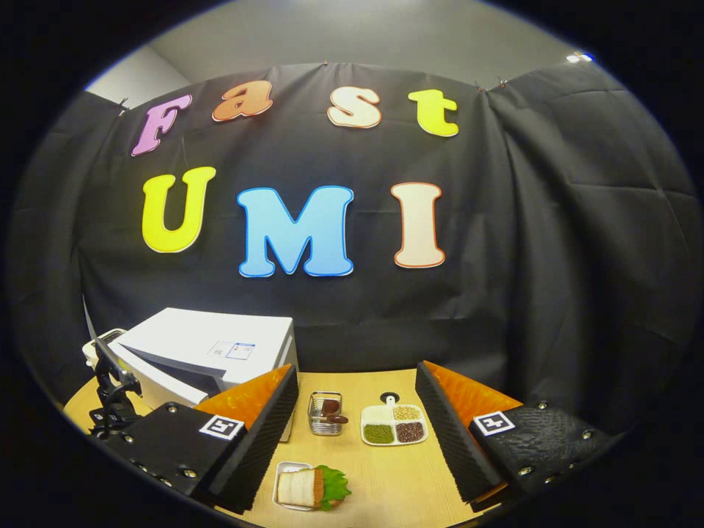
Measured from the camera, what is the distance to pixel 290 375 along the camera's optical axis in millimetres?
127

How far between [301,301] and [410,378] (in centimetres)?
42.6

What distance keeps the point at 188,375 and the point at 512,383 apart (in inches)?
37.14

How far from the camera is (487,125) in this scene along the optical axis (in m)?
0.665

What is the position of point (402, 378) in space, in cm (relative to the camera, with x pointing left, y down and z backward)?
(-15.5, 39.5, -62.7)

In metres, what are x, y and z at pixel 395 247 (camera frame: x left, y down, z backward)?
(-0.129, -0.056, -0.689)

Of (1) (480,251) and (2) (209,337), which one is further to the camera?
(1) (480,251)

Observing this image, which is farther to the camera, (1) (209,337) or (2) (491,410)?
(1) (209,337)

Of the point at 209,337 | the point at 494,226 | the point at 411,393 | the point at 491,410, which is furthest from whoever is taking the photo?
the point at 494,226

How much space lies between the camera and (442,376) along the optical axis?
0.385ft

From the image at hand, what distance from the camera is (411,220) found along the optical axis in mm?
687

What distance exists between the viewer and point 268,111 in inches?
23.55

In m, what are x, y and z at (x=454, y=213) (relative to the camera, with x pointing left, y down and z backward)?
(-0.331, -0.186, -0.698)

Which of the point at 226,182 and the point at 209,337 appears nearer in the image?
the point at 209,337

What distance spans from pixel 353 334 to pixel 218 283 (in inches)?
17.99

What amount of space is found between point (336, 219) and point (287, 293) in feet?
0.927

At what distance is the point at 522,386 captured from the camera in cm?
53.4

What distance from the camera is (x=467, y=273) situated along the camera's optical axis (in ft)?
2.312

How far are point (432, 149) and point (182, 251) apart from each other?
0.904 metres

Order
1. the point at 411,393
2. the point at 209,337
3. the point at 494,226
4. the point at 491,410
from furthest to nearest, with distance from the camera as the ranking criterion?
1. the point at 494,226
2. the point at 411,393
3. the point at 209,337
4. the point at 491,410

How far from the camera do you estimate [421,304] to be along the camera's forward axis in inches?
27.75

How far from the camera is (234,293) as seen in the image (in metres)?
0.650

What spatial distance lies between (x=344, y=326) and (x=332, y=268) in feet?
0.660
